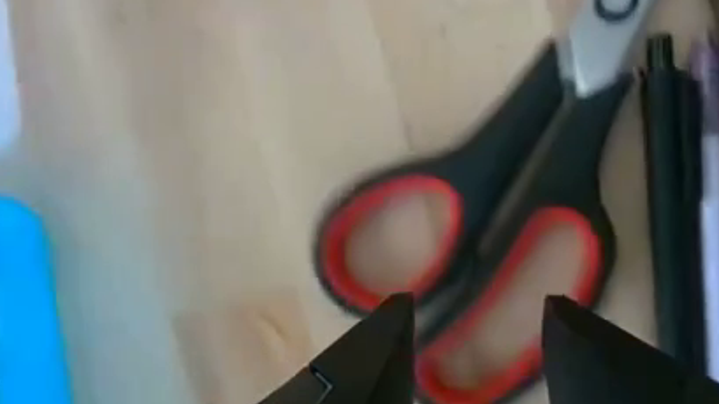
<question>how far do the fingers have to go forward to get to the red-handled scissors at <473, 278>
(Unit: m)</question>
<answer>around 0.04 metres</answer>
<question>Is the black pen at <672, 199> to the gripper's left or to its right?</question>
<answer>right</answer>
<question>How far ahead of the fingertips, along the gripper's axis, is the black pen at <672, 199>, in m?</question>
<answer>around 0.04 metres</answer>
